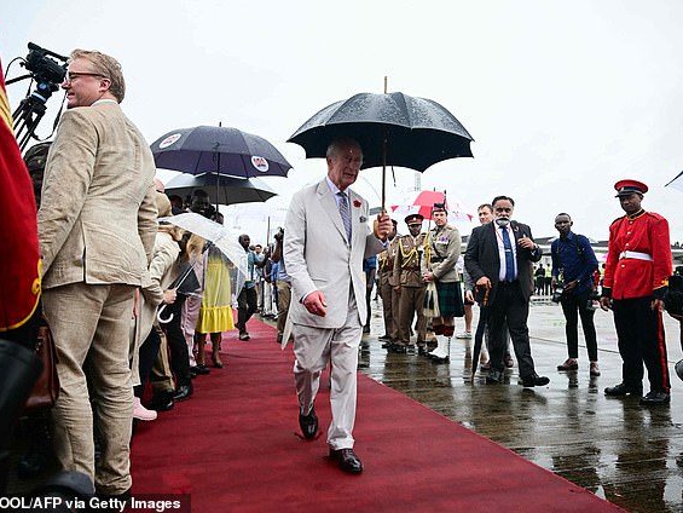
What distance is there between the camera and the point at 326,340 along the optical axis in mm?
3209

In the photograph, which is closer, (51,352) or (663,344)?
(51,352)

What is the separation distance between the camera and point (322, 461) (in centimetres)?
309

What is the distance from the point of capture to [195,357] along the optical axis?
6.04 metres

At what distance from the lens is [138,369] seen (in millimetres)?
3577

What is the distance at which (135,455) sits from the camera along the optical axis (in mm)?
3174

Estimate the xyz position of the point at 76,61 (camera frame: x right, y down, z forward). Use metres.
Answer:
(-1.18, -0.87, 2.44)

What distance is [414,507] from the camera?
8.25ft

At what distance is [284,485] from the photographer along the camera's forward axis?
274 cm

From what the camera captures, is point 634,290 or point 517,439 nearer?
point 517,439

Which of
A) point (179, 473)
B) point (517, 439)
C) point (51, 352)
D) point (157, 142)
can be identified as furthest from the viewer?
point (157, 142)

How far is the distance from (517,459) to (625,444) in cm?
88

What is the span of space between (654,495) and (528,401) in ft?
6.42

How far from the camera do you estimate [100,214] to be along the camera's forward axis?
2.28 meters

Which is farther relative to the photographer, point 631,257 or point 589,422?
point 631,257

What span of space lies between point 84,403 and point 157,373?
2.05 meters

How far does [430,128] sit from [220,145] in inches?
117

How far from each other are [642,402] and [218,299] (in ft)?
13.4

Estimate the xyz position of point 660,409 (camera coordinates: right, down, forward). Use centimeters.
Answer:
(261, 125, 441)

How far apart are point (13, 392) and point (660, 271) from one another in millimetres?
4969

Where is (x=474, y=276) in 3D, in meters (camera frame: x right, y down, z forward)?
(1.34, 0.20, 5.46)

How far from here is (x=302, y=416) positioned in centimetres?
348

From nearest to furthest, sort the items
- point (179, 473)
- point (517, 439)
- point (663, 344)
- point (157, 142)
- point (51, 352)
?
1. point (51, 352)
2. point (179, 473)
3. point (517, 439)
4. point (663, 344)
5. point (157, 142)
